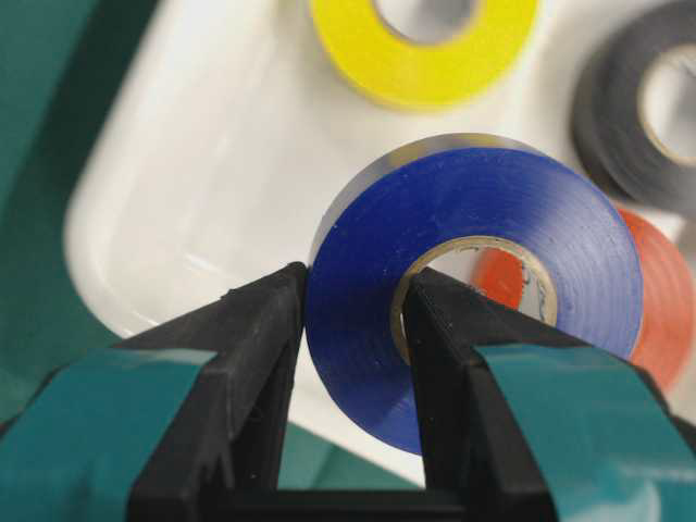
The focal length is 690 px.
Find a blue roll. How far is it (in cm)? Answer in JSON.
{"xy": [448, 187], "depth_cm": 12.1}
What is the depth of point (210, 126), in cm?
23.7
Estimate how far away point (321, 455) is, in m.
0.25
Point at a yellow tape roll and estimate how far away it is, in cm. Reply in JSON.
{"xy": [399, 71], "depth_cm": 22.3}
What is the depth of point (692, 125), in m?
0.24
